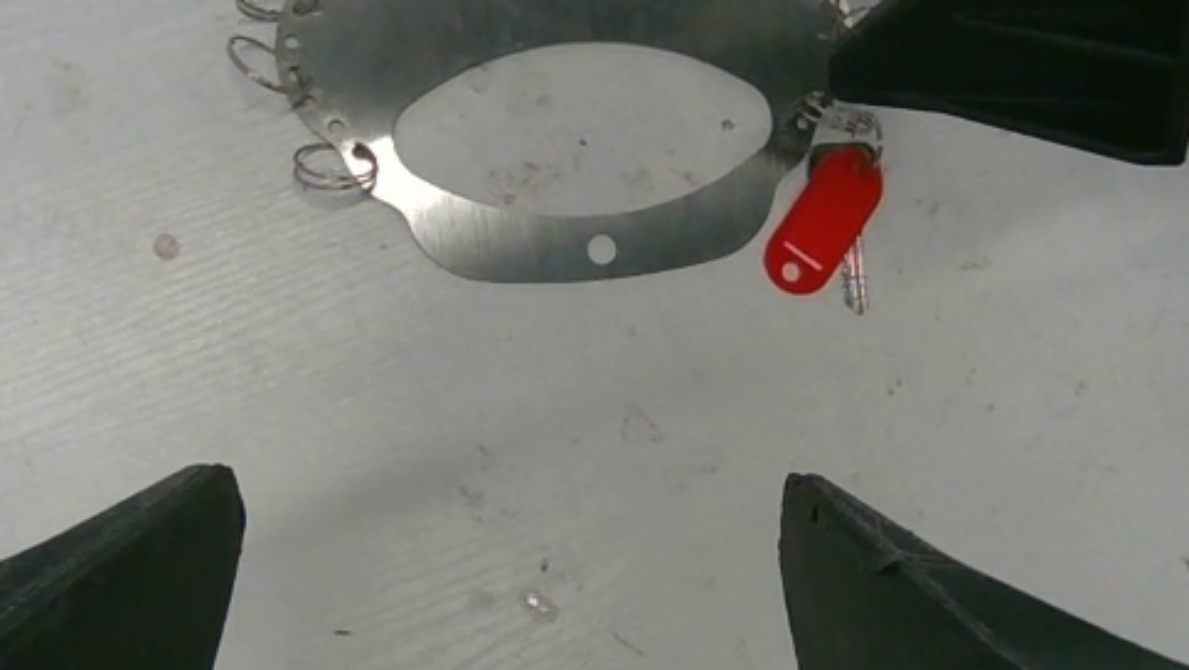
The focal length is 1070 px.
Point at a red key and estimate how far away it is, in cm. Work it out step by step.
Location: (820, 230)
Opposite edges: (788, 291), (862, 147)
Span in the image = √((862 - 788)² + (291 - 147)²) = 162 px
Real span ≈ 5.0 cm
Depth = focal length × real span / span in the image = 1070 × 5.0 / 162 = 33.0 cm
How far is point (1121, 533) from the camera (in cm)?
34.6
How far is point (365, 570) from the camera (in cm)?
29.9
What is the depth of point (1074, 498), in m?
0.343
